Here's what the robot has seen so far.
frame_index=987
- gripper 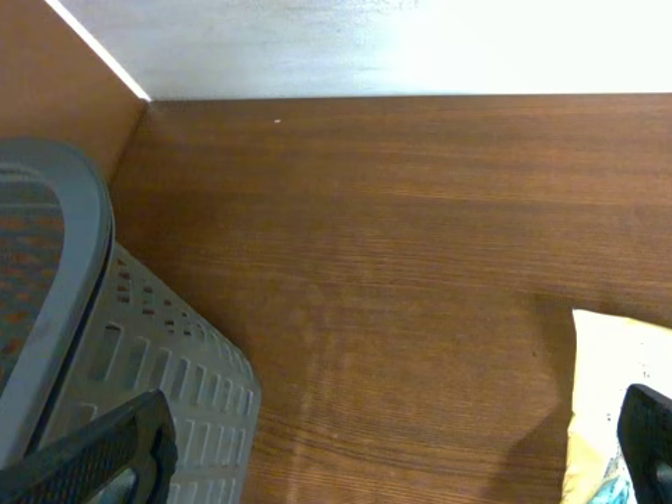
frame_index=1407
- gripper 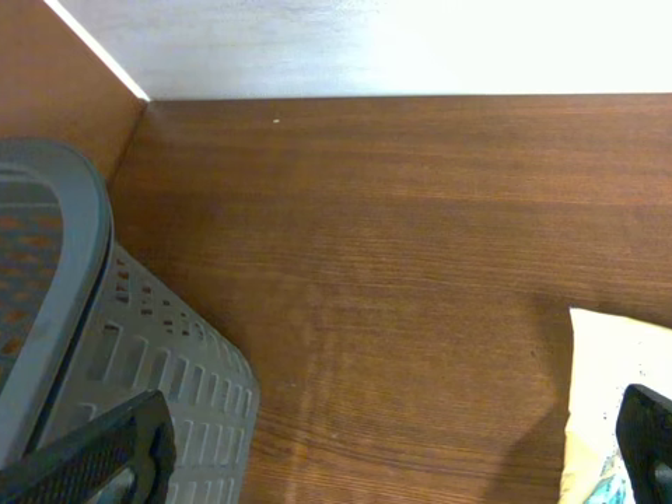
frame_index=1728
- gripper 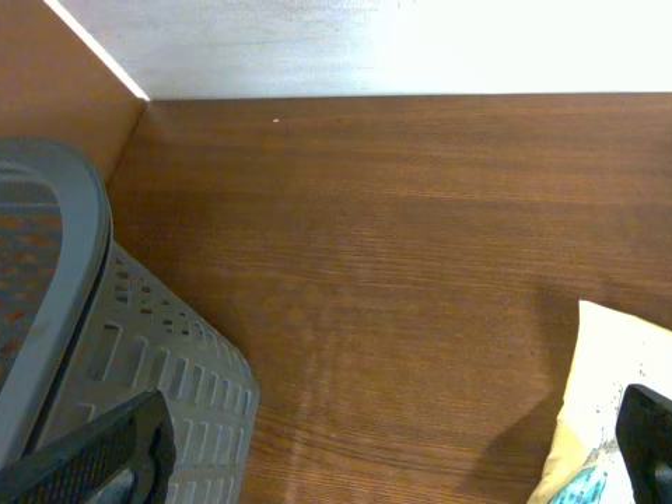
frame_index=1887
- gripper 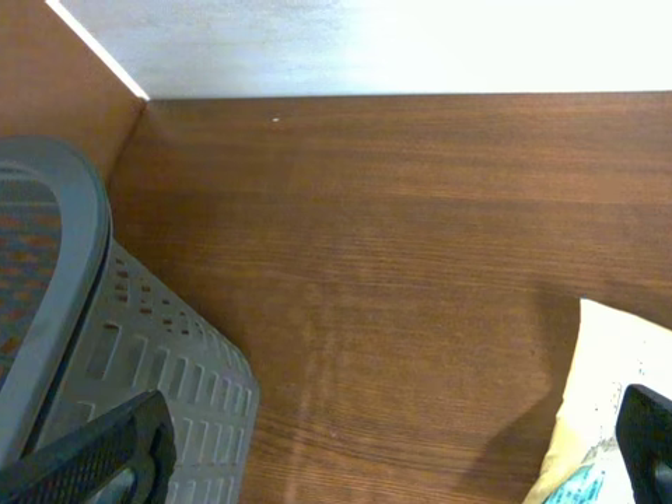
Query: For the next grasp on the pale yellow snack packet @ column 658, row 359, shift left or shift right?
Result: right
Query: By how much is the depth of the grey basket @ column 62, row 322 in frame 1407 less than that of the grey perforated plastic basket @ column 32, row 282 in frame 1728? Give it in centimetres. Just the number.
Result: 17.9
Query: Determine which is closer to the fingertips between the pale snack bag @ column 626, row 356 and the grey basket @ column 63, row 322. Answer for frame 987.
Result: grey basket
